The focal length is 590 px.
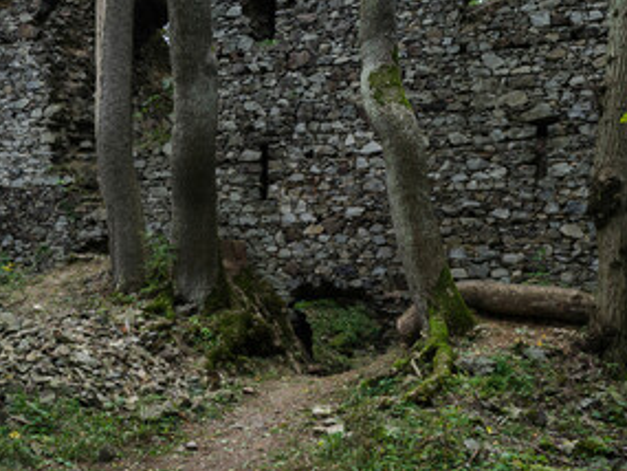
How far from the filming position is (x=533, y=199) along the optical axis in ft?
26.0

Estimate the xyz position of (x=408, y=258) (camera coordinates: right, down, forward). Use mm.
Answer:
(1065, 260, 6522)

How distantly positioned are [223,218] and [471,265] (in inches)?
158

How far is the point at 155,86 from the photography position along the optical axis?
36.4ft

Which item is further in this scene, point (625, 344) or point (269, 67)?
point (269, 67)

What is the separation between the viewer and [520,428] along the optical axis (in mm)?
4378

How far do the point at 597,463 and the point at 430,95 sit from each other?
5839 millimetres

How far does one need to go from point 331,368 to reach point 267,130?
12.9ft

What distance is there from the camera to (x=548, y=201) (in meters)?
7.84

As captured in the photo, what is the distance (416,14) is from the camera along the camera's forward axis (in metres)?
8.63

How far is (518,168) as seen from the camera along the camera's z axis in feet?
26.3

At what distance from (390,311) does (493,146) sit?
2.76m

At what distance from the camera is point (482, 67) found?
8256 mm

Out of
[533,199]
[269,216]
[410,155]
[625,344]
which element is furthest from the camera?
[269,216]

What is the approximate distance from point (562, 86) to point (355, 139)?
116 inches

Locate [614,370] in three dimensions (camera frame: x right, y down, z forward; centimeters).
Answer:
(270, 121, 513)

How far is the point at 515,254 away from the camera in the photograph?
26.1ft

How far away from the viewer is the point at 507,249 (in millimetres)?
8011

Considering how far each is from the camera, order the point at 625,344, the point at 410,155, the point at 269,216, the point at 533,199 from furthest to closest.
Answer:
the point at 269,216 → the point at 533,199 → the point at 410,155 → the point at 625,344

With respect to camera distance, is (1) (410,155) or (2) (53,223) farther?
(2) (53,223)

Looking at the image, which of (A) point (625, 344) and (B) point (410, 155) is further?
(B) point (410, 155)

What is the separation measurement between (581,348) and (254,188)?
5.65m

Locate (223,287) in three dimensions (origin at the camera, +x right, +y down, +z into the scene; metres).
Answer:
(-1.11, 0.66, 7.55)
